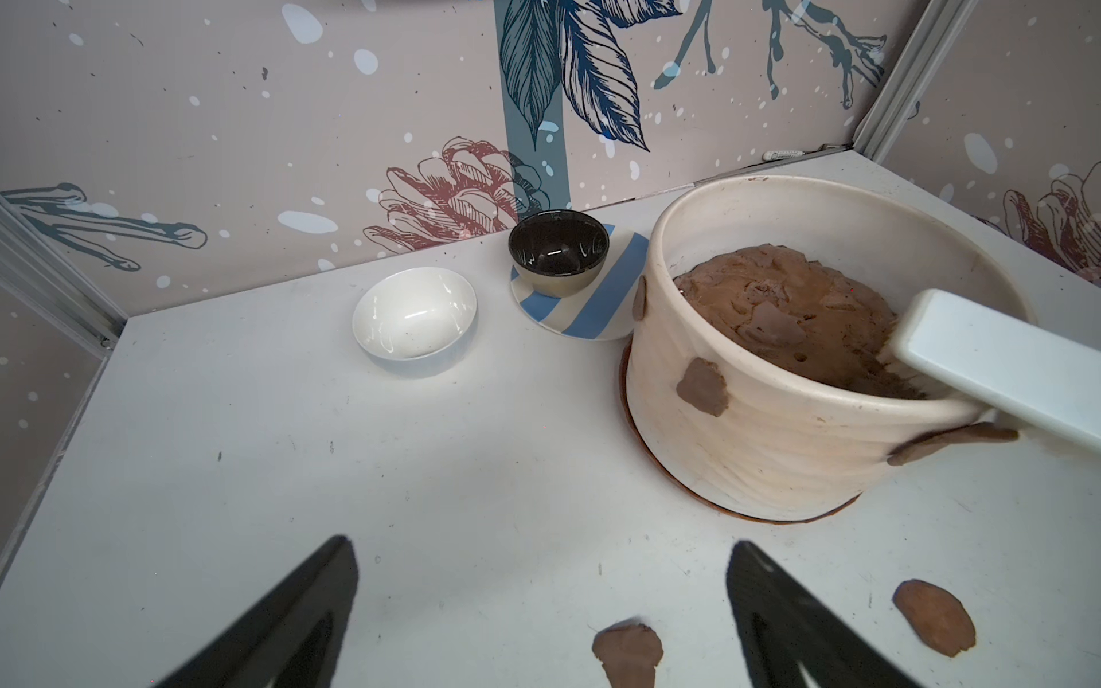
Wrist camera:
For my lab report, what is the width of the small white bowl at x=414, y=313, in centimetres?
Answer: 12 cm.
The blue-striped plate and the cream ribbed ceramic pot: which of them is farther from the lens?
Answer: The blue-striped plate.
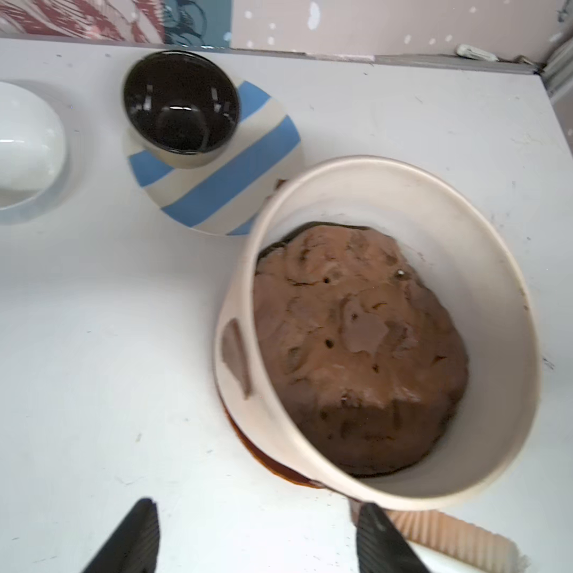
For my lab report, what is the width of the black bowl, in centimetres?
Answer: 11 cm.
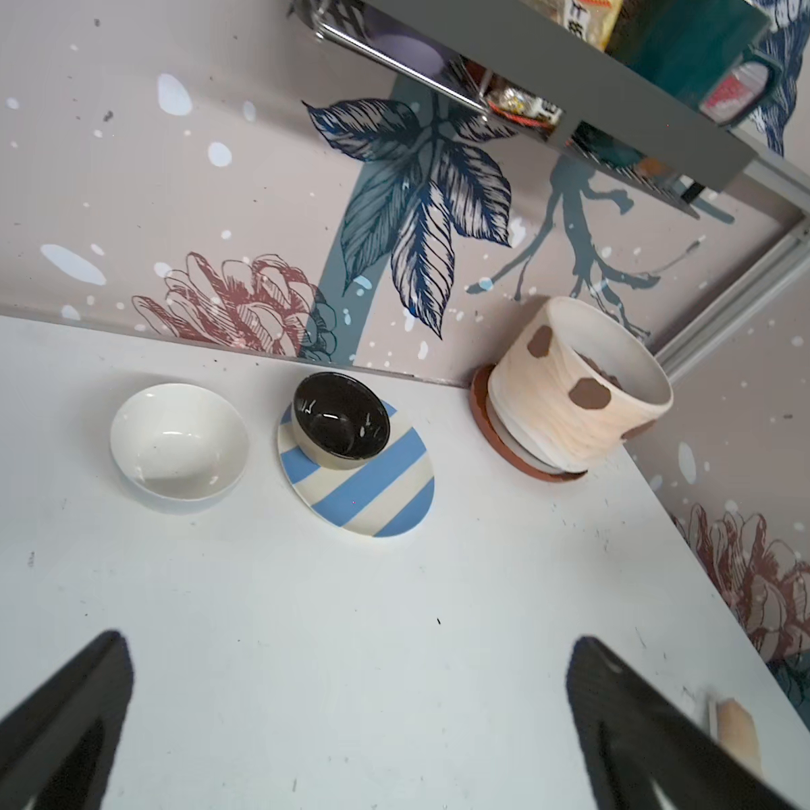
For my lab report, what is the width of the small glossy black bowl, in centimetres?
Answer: 11 cm.
